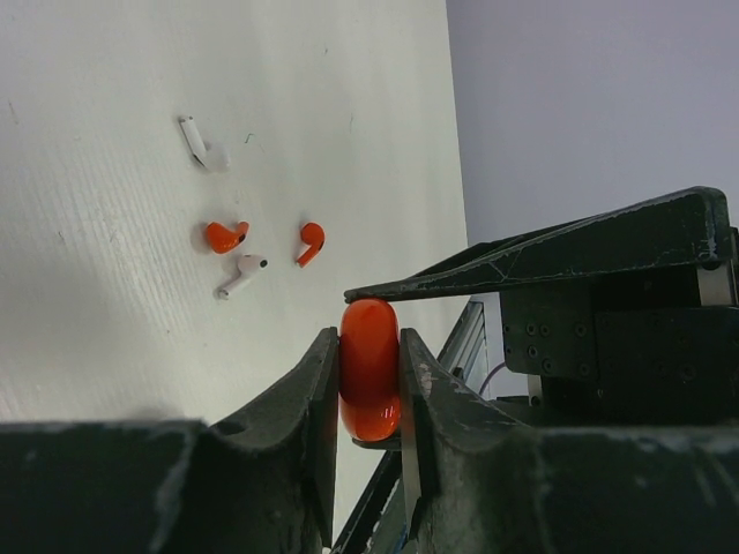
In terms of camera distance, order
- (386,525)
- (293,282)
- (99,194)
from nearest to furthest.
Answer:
(99,194) → (293,282) → (386,525)

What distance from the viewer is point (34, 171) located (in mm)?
155

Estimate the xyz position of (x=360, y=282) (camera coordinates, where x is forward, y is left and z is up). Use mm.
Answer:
(393, 14, -5)

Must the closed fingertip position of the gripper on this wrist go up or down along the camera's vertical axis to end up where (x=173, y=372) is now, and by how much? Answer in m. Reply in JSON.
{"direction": "down", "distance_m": 0.026}

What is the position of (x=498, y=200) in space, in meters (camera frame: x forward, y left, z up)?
(0.777, -0.210, 0.131)

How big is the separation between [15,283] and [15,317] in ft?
0.04

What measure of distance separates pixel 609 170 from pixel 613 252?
64.4 centimetres

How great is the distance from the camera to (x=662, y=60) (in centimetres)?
61.9

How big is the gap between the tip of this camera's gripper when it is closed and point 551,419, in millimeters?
82

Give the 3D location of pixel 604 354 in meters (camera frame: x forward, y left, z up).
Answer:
(0.163, -0.083, -0.029)

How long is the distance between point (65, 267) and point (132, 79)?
0.09m

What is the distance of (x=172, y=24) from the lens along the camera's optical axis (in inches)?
8.24

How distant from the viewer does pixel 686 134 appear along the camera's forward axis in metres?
0.64

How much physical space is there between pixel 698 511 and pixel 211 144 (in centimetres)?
24.0

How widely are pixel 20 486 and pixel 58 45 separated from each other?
0.620 feet

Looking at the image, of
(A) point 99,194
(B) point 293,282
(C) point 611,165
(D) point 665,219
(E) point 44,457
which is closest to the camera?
(E) point 44,457

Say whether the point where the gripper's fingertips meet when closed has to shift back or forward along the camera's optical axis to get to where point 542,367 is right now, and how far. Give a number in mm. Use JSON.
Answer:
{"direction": "forward", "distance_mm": 40}

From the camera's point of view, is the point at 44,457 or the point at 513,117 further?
the point at 513,117

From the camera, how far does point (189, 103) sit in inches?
8.61

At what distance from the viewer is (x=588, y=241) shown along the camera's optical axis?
14.4 centimetres

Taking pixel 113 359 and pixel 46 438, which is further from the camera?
pixel 113 359

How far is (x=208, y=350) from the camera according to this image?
0.23 meters

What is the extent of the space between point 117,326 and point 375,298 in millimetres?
109

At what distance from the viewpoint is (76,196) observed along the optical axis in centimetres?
16.8

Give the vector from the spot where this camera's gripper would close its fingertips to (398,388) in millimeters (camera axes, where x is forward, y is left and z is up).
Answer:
(-5, -10, -17)

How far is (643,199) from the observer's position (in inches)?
26.98

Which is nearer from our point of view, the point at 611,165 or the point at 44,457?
the point at 44,457
